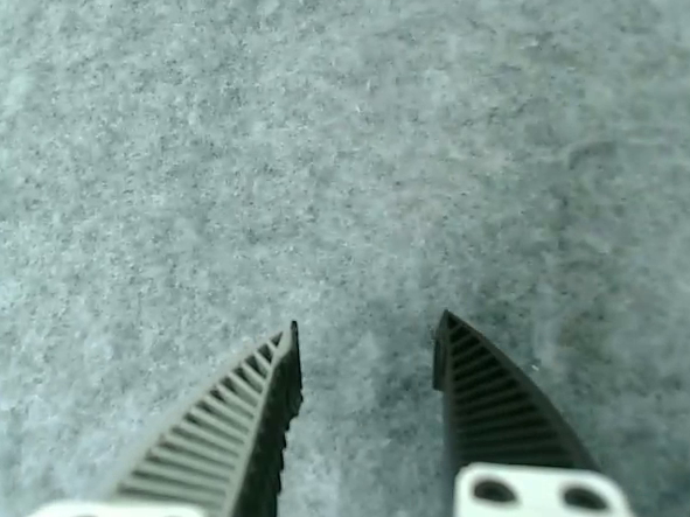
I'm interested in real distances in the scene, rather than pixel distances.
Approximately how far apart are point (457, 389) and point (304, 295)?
0.056m

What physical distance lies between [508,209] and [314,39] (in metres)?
0.081

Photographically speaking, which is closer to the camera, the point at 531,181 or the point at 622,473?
the point at 622,473

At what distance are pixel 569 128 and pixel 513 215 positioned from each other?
0.093 ft

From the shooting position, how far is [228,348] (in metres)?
0.146

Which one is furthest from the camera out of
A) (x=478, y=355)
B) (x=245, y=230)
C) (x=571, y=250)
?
(x=245, y=230)

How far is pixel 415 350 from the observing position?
135 mm

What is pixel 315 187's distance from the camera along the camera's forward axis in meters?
0.153

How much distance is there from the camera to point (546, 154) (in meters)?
0.141

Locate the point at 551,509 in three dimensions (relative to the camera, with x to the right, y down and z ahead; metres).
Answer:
(0.028, 0.034, 0.071)

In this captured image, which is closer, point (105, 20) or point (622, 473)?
point (622, 473)

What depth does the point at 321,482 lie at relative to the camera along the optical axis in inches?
5.20

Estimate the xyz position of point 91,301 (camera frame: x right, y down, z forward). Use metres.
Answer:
(-0.075, 0.013, 0.158)

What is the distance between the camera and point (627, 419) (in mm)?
122

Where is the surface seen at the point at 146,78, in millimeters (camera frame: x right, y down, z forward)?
(-65, -59, 174)

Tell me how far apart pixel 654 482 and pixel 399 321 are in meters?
0.068

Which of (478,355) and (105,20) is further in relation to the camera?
(105,20)

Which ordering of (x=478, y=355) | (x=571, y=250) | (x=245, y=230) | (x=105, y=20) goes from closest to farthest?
(x=478, y=355) → (x=571, y=250) → (x=245, y=230) → (x=105, y=20)

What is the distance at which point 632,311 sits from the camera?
128 mm

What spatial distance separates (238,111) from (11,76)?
0.290ft

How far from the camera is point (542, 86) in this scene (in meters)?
0.146

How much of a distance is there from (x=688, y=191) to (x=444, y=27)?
81 mm

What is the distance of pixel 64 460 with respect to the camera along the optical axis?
0.482 ft
